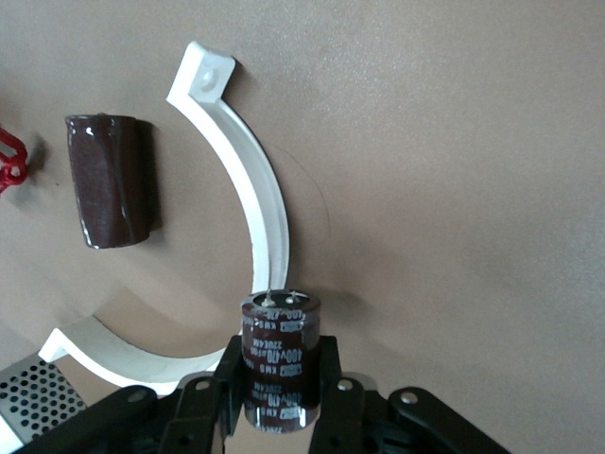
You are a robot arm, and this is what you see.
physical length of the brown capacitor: 5.0 centimetres
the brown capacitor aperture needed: 2.7 centimetres
